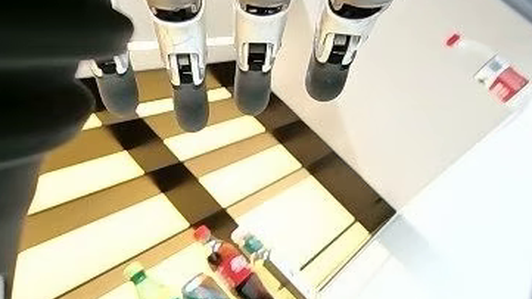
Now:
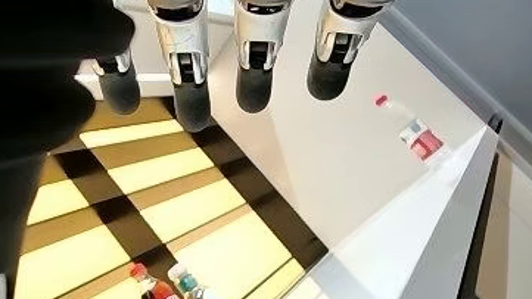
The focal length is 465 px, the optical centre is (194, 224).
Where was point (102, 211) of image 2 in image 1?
[159, 179]
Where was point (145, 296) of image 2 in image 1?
[211, 258]
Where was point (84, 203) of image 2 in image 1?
[140, 172]
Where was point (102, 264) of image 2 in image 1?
[163, 230]
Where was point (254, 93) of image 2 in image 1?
on the gripper
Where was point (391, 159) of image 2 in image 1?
[467, 104]
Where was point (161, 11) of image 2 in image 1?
on the gripper
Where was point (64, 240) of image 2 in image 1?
[123, 209]
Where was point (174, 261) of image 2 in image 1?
[236, 225]
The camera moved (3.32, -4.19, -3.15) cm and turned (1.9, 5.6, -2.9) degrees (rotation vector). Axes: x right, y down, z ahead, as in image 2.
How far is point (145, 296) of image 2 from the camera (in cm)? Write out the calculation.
Match in image 1: (211, 258)
Lens distortion: small
Without the rotation = (211, 258) rotated by (-1.9, -5.6, 2.9) degrees = (163, 273)
Parallax in y = 273 - 296 = -23 px
Pixels from centre = 273 - 224 = 49 px
Depth = (focal length * move down - pixels from centre * move ahead) / parallax = (465 * (-4.19) - 49 * (-3.15)) / (-23) = (-1948.35 - (-154.35)) / (-23) = -1794 / (-23) = 78.0 cm
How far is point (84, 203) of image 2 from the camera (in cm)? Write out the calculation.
Match in image 1: (140, 172)
Lens distortion: small
Without the rotation = (140, 172) rotated by (-1.9, -5.6, 2.9) degrees = (96, 183)
Parallax in y = 183 - 203 = -20 px
Pixels from centre = 183 - 224 = -41 px
Depth = (focal length * move down - pixels from centre * move ahead) / parallax = (465 * (-4.19) - (-41) * (-3.15)) / (-20) = (-1948.35 - 129.15) / (-20) = -2077.5 / (-20) = 103.9 cm
